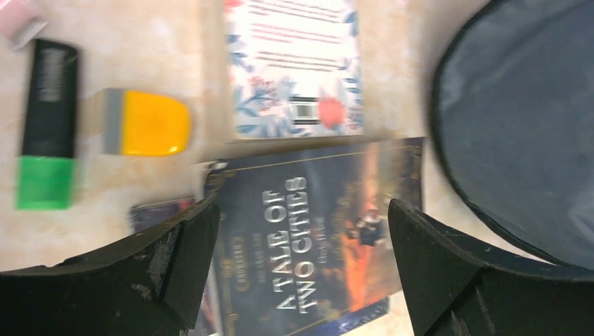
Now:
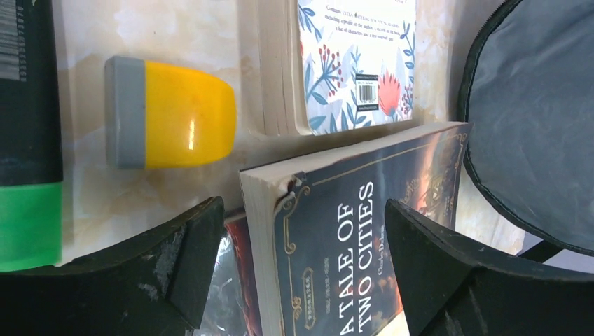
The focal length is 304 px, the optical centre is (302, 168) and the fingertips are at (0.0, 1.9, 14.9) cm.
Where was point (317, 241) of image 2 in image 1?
[245, 216]
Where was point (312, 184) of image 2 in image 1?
[234, 170]
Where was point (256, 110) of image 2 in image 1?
[214, 124]
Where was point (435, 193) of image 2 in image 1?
[387, 199]
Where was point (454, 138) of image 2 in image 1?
[402, 149]
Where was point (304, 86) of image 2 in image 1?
[232, 103]
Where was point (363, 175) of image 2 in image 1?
[289, 170]
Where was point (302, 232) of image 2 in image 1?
[229, 206]
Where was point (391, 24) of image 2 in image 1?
[327, 59]
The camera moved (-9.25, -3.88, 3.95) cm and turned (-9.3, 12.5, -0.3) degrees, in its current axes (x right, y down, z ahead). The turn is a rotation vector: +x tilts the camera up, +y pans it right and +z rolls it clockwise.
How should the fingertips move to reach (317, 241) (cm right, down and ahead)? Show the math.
Match in image 1: (245, 216)
Lens distortion: small
With the camera's turn undone = (245, 216) rotated by (9.3, -12.5, 0.3) degrees = (173, 167)
Shift in x = 173 - 317 = -144 px
Pixels from centre = 173 - 302 = -129 px
Depth = (focal length * move right - pixels from centre * move ahead) / shift = (304 * (-9.25) - (-129) * 3.95) / (-144) = (-2812 - (-509.55)) / (-144) = -2302.45 / (-144) = 16.0 cm
Right of the camera = (x - centre x) * depth / focal length = (317 - 302) * 16.0 / 304 = 0.8 cm
Down from the camera = (y - centre y) * depth / focal length = (241 - 168) * 16.0 / 304 = 3.8 cm
From the fingertips = (right, down, depth) - fingertips = (0.8, 3.8, 16.0) - (0.0, 1.9, 14.9) = (0.8, 1.9, 1.1) cm
Would the fingertips close on that exact spot? no
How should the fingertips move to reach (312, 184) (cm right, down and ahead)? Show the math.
Match in image 1: (234, 170)
Lens distortion: small
With the camera's turn undone = (234, 170) rotated by (9.3, -12.5, 0.3) degrees = (158, 118)
Shift in x = 158 - 312 = -154 px
Pixels from centre = 158 - 302 = -144 px
Depth = (focal length * move right - pixels from centre * move ahead) / shift = (304 * (-9.25) - (-144) * 3.95) / (-154) = (-2812 - (-568.8)) / (-154) = -2243.2 / (-154) = 14.6 cm
Right of the camera = (x - centre x) * depth / focal length = (312 - 302) * 14.6 / 304 = 0.5 cm
Down from the camera = (y - centre y) * depth / focal length = (184 - 168) * 14.6 / 304 = 0.8 cm
From the fingertips = (right, down, depth) - fingertips = (0.5, 0.8, 14.6) - (0.0, 1.9, 14.9) = (0.5, -1.1, -0.3) cm
Would the fingertips close on that exact spot? maybe
